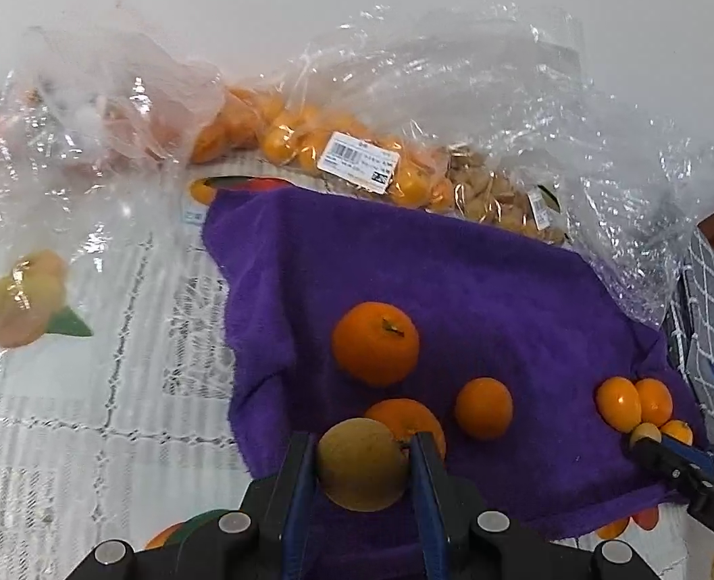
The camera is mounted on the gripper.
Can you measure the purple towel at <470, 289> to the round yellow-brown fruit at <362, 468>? About 207mm.
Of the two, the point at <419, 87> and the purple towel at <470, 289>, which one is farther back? The point at <419, 87> is the farther one.
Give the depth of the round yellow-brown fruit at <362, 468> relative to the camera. Somewhere near 104mm.
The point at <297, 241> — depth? About 239mm.
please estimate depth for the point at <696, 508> I'd estimate 137mm.
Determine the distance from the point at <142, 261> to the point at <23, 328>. About 81mm, straight-line.
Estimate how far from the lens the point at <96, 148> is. 205mm or so.
